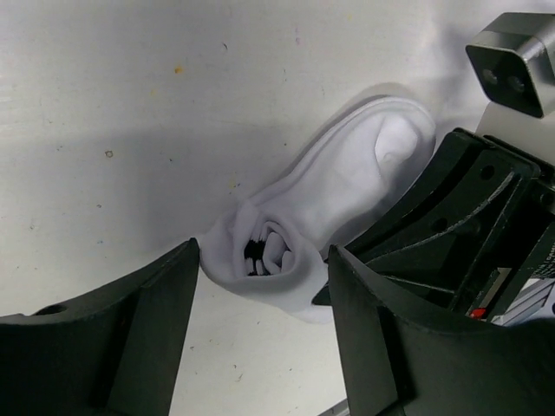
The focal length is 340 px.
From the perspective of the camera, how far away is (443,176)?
0.185m

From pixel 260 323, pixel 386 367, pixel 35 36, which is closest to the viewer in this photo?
pixel 386 367

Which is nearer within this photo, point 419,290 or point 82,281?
point 82,281

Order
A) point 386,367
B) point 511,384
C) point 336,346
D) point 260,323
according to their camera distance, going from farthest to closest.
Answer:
point 336,346, point 260,323, point 386,367, point 511,384

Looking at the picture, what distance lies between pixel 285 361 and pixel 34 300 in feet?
0.587

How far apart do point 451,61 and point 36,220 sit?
24.2 centimetres

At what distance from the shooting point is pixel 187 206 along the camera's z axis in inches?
6.40

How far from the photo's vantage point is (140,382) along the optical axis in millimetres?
89

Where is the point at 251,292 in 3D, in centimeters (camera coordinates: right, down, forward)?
(-1.2, 4.1, 17.0)

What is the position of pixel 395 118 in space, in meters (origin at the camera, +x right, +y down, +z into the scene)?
(0.069, -0.054, 0.198)

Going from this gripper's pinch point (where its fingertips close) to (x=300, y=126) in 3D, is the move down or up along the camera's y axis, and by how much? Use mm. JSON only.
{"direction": "up", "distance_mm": 61}

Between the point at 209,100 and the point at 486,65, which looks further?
the point at 486,65

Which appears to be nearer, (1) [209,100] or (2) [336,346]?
(1) [209,100]

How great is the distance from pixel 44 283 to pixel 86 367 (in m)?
0.100

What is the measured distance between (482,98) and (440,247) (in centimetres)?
13.7

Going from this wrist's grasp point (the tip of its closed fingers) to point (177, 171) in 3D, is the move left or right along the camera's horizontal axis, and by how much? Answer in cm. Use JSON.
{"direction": "left", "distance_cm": 3.9}

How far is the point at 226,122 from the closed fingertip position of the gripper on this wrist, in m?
0.060

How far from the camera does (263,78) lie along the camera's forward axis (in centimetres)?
15.5

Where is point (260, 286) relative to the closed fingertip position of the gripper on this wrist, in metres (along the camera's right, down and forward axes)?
(-0.002, 0.020, 0.020)

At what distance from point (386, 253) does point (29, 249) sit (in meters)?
0.167

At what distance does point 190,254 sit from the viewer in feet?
0.445

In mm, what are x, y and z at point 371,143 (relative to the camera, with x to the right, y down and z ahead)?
(56, -39, 197)

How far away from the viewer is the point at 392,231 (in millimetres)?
193

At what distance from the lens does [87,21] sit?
0.113 metres

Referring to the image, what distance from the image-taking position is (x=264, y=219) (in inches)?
7.32

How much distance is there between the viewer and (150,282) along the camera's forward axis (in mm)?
97

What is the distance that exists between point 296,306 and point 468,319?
4.98 inches
